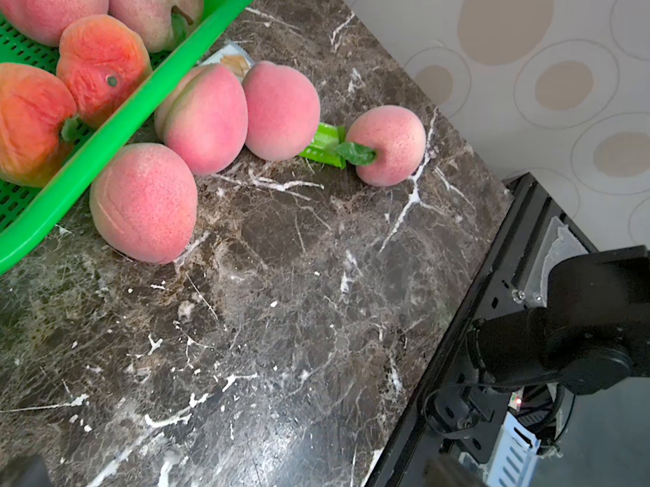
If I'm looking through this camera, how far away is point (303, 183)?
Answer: I'd estimate 0.404 m.
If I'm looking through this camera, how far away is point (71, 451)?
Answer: I'd estimate 0.209 m.
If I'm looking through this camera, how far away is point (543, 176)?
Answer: I'd estimate 0.660 m.
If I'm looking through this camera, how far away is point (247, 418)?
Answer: I'd estimate 0.282 m.
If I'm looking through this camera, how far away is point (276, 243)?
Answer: I'd estimate 0.357 m.
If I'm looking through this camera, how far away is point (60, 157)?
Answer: I'd estimate 0.225 m.
